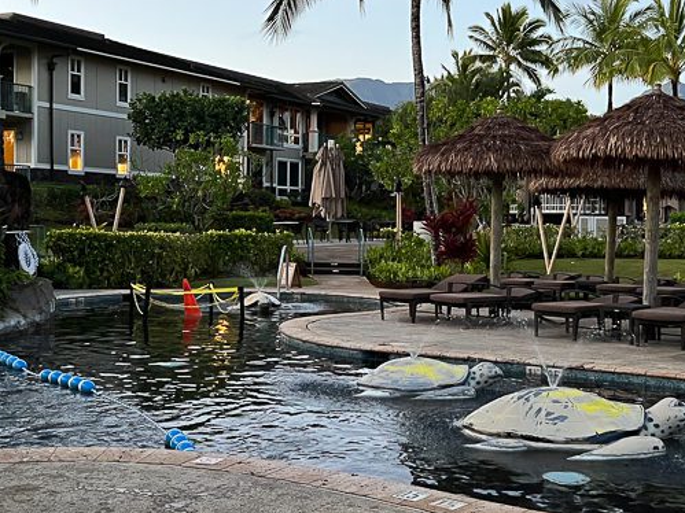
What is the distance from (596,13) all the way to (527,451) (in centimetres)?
4598

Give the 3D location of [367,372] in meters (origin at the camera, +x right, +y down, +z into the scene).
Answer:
(0.27, 1.27, 10.66)

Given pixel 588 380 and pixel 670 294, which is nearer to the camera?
pixel 588 380

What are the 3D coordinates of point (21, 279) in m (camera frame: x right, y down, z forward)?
(-5.00, 0.35, 15.25)

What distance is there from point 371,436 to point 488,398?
1987mm

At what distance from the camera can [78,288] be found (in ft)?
66.5

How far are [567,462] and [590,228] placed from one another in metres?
27.2

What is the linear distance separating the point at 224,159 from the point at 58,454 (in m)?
23.4

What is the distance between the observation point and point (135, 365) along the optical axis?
37.7 ft

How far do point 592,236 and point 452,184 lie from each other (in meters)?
5.21

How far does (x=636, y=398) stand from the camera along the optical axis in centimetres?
923

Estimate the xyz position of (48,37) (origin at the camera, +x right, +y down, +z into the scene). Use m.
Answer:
(-10.50, -7.83, 35.06)

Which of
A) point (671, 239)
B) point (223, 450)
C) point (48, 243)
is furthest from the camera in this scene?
point (671, 239)

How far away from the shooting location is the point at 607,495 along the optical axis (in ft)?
20.4

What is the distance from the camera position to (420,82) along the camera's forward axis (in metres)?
22.5

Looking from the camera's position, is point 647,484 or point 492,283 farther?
point 492,283

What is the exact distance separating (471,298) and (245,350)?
352cm

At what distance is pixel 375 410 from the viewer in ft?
29.2

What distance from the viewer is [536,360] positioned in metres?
10.8

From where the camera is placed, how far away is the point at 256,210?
1370 inches

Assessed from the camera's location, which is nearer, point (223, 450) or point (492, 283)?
point (223, 450)

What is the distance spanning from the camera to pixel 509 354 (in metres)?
11.2

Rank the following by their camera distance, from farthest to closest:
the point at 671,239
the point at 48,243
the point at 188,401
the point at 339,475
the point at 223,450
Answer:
the point at 671,239, the point at 48,243, the point at 188,401, the point at 223,450, the point at 339,475
